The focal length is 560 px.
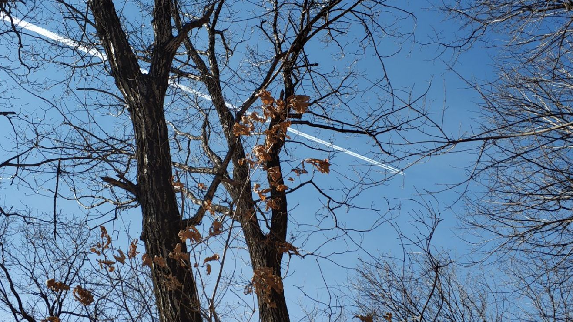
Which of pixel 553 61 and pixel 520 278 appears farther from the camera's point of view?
pixel 520 278

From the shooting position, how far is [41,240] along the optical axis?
513 cm

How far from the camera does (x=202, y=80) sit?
6.13 meters

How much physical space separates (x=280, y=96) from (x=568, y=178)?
3.87 meters

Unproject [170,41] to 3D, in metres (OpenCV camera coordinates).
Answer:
(-0.93, -0.96, 4.43)

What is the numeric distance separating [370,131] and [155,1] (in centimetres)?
231

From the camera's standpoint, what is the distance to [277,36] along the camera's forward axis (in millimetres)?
6108

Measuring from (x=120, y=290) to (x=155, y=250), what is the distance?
344 mm

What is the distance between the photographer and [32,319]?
356 centimetres

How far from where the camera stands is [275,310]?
4919 mm

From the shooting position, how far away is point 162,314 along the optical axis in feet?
11.0

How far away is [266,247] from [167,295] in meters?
1.73

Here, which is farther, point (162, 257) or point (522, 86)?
point (522, 86)

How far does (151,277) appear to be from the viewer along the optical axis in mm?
3495

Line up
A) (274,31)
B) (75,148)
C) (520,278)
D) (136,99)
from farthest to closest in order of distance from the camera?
(520,278)
(274,31)
(75,148)
(136,99)

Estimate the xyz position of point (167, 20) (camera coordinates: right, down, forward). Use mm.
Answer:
(-981, -1162, 4545)

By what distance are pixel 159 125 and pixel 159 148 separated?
0.21 m

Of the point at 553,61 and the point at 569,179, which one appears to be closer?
the point at 553,61

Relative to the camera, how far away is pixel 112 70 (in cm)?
429

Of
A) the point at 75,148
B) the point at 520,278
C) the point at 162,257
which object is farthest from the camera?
the point at 520,278

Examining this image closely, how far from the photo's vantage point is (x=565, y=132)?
6.80m

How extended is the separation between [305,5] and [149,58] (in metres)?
1.65

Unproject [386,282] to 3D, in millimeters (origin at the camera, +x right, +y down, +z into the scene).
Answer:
(1118, 1368, 6520)
